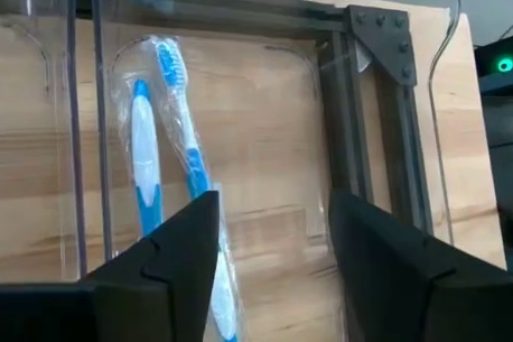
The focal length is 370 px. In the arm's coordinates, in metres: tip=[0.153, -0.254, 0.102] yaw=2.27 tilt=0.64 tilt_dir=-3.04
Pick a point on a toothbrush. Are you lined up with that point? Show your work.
Toothbrush: at (173, 66)
Going straight down, the gripper lands at: (189, 198)
Offset right in the image: about -0.015 m
Offset up in the image: about 0.074 m
Image right, in the arm's axes = (cos(yaw), sin(yaw)) = (cos(2.27), sin(2.27)) = (-0.644, 0.765)
Image up, in the arm's axes = (-sin(yaw), cos(yaw)) = (-0.765, -0.644)
Move = offset right * image right + offset up * image up = -0.015 * (-0.644, 0.765) + 0.074 * (-0.765, -0.644) = (-0.047, -0.059) m
Target = tip + move = (0.153, -0.254) + (-0.047, -0.059) = (0.106, -0.313) m
Length of the move = sqrt((-0.047)^2 + (-0.059)^2) = 0.075 m
Lined up (within 0.02 m)? 0.075 >= 0.02, so no
